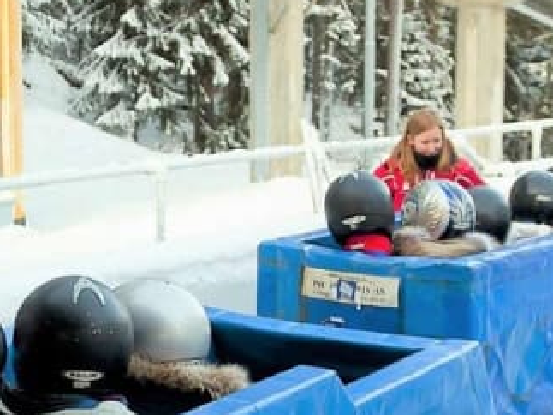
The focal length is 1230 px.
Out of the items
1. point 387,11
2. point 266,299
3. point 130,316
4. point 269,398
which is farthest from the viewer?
point 387,11

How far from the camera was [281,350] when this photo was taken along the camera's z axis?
3527mm

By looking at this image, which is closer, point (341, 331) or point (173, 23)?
point (341, 331)

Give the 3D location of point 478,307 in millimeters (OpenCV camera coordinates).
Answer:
(669, 333, 4185)

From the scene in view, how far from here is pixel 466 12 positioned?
17.2 metres

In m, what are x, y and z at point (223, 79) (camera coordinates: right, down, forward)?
(-1.05, -2.52, 24.17)

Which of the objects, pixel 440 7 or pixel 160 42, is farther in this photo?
pixel 440 7

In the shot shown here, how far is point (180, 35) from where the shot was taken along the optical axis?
23924mm

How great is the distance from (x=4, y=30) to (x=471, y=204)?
6.17 meters

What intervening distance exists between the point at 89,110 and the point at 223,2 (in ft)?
12.4

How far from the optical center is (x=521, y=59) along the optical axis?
31.2 m

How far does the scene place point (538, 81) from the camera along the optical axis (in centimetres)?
3153

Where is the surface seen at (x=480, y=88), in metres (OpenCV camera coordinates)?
(2.87, -1.69, 17.68)

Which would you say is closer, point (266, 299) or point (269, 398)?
point (269, 398)

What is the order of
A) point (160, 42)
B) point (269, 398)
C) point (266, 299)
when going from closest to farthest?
1. point (269, 398)
2. point (266, 299)
3. point (160, 42)

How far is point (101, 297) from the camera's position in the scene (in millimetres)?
2671

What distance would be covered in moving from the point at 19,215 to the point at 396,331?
6460 millimetres

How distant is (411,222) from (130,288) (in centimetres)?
177

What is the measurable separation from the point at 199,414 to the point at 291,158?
12.0m

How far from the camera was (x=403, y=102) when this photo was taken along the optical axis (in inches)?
1241

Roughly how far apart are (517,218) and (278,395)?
122 inches

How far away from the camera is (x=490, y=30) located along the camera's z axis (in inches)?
679

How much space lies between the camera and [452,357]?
322 cm
